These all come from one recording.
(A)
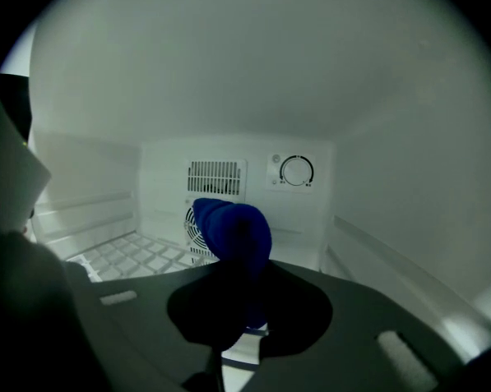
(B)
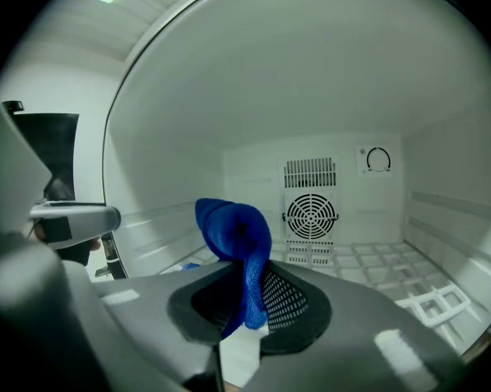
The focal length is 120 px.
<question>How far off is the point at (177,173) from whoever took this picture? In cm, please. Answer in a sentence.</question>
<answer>By my estimate, the point at (177,173) is 17.2 centimetres from the camera.</answer>
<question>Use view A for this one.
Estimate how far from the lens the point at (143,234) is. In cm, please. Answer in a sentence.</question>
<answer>The distance from the camera to the point at (143,234) is 22.2 centimetres.</answer>
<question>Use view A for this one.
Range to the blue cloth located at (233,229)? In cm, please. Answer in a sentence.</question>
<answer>The blue cloth located at (233,229) appears at a camera distance of 9.4 centimetres.</answer>
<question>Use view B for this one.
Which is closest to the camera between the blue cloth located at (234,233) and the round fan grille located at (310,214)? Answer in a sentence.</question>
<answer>Checking the blue cloth located at (234,233) against the round fan grille located at (310,214), the one with less depth is the blue cloth.</answer>
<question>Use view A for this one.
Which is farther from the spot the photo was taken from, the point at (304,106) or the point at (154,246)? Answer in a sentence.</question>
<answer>Of the point at (304,106) and the point at (154,246), the camera is farther from the point at (154,246).</answer>
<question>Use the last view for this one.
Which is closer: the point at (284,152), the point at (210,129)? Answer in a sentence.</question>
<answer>Of the two, the point at (284,152) and the point at (210,129), the one nearest the camera is the point at (210,129).</answer>
